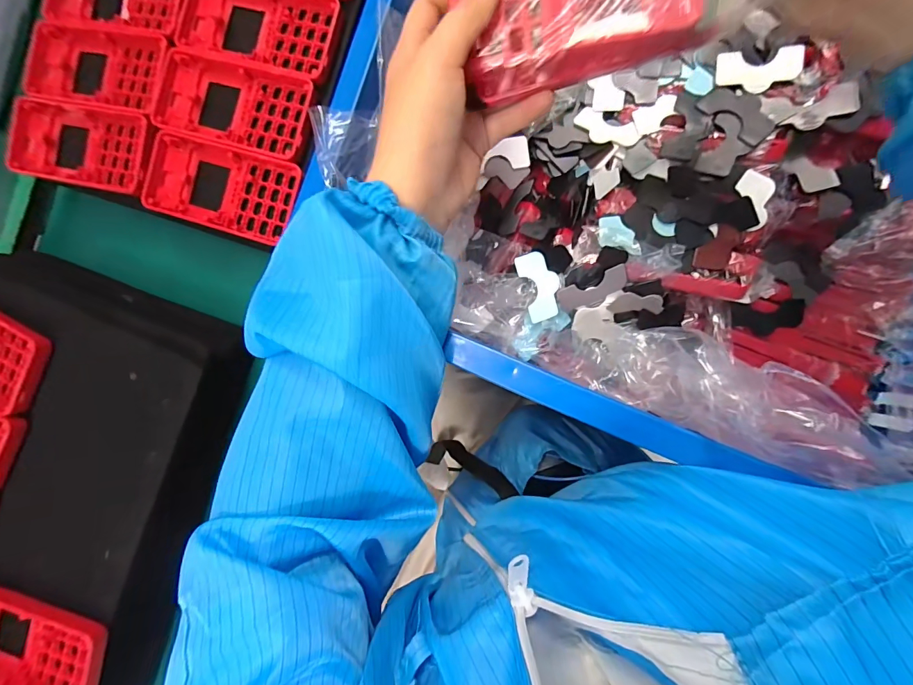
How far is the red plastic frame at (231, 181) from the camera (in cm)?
30.4
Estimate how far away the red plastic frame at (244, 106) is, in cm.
30.1
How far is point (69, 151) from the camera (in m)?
0.31
